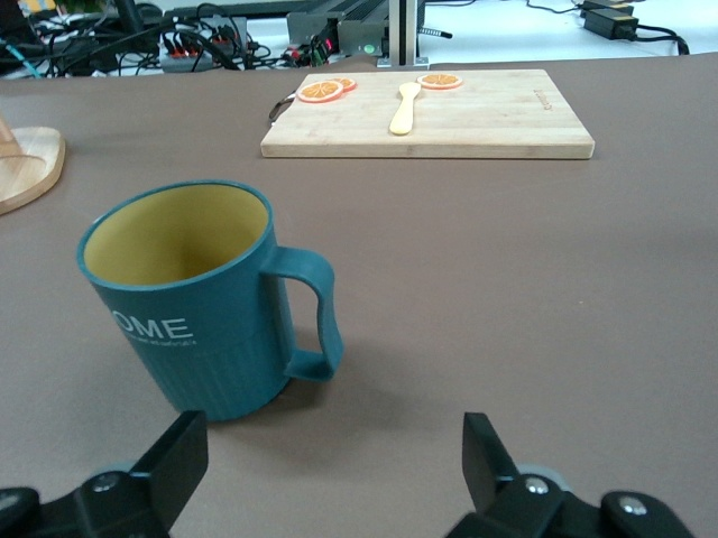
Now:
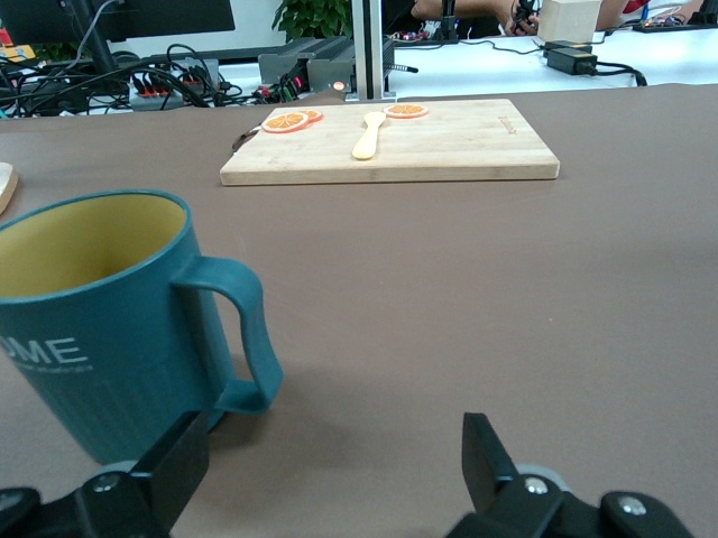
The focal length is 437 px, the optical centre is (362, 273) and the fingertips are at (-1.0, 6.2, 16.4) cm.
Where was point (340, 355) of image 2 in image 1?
[388, 329]
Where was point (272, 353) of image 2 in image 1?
[336, 330]
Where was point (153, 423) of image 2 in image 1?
[237, 386]
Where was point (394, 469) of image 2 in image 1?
[441, 432]
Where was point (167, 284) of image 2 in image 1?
[257, 273]
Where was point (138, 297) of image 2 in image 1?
[235, 286]
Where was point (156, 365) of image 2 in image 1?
[244, 341]
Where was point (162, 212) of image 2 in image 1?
[242, 204]
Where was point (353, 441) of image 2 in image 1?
[404, 406]
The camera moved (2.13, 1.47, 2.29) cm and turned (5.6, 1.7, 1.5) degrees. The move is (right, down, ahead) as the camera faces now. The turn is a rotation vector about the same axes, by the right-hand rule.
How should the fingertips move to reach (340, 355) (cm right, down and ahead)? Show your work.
Match in image 1: (388, 329)
Lens distortion: small
Without the rotation = (388, 329) rotated by (-5.6, -1.7, -1.5) degrees = (377, 372)
Disparity in x = 377 - 340 = 37 px
Pixels from centre = 377 - 362 = 15 px
Depth = (focal length * move right - pixels from centre * move ahead) / disparity = (437 * 2.13 - 15 * 2.29) / 37 = (930.81 - 34.35) / 37 = 896.46 / 37 = 24.2 cm
Right of the camera = (x - centre x) * depth / focal length = (340 - 362) * 24.2 / 437 = -1.2 cm
Down from the camera = (y - centre y) * depth / focal length = (355 - 273) * 24.2 / 437 = 4.5 cm
Offset = (right, down, depth) - fingertips = (-1.2, 4.5, 24.2) - (-1.0, 6.2, 16.4) = (-0.2, -1.7, 7.8) cm
Between the fingers? no
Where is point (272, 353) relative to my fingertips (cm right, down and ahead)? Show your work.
Match in image 1: (336, 330)
Lens distortion: small
Without the rotation = (336, 330) rotated by (-5.6, -1.7, -1.5) degrees = (324, 375)
Disparity in x = 324 - 272 = 52 px
Pixels from centre = 324 - 362 = -38 px
Depth = (focal length * move right - pixels from centre * move ahead) / disparity = (437 * 2.13 - (-38) * 2.29) / 52 = (930.81 - (-87.02)) / 52 = 1017.83 / 52 = 19.6 cm
Right of the camera = (x - centre x) * depth / focal length = (272 - 362) * 19.6 / 437 = -4.0 cm
Down from the camera = (y - centre y) * depth / focal length = (353 - 273) * 19.6 / 437 = 3.6 cm
Offset = (right, down, depth) - fingertips = (-4.0, 3.6, 19.6) - (-1.0, 6.2, 16.4) = (-3.0, -2.6, 3.2) cm
Between the fingers? no
